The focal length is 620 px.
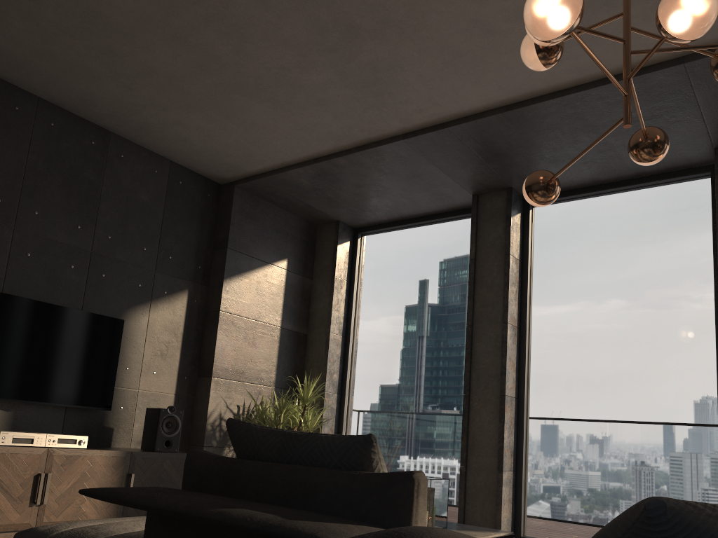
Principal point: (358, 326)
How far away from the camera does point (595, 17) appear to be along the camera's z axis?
3295 mm

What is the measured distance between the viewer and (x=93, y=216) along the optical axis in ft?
15.9

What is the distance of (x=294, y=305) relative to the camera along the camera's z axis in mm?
6364

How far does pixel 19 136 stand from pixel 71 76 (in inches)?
23.7

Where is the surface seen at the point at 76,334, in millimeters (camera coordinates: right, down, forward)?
(-2104, 65, 4604)

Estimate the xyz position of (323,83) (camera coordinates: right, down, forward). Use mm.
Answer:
(-235, -1607, 4109)

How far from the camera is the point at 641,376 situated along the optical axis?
472 centimetres

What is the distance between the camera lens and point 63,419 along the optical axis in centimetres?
458

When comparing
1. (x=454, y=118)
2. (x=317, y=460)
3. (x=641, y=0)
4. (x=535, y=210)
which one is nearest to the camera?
(x=317, y=460)

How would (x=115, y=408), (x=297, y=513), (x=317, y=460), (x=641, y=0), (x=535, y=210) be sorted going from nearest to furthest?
1. (x=297, y=513)
2. (x=317, y=460)
3. (x=641, y=0)
4. (x=115, y=408)
5. (x=535, y=210)

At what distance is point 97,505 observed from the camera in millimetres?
4206

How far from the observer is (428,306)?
5990mm

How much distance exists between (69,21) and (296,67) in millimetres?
1356

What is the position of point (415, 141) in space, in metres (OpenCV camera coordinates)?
(0.43, -1.40, 4.68)

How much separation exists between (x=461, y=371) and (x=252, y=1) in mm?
3500

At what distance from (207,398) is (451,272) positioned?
2.54 metres

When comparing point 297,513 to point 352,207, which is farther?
point 352,207

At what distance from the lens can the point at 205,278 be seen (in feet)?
18.7

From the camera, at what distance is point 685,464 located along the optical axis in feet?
14.5

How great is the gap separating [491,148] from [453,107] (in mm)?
590

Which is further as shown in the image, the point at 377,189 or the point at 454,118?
the point at 377,189

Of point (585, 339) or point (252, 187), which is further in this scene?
point (252, 187)

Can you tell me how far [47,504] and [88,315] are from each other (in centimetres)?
143
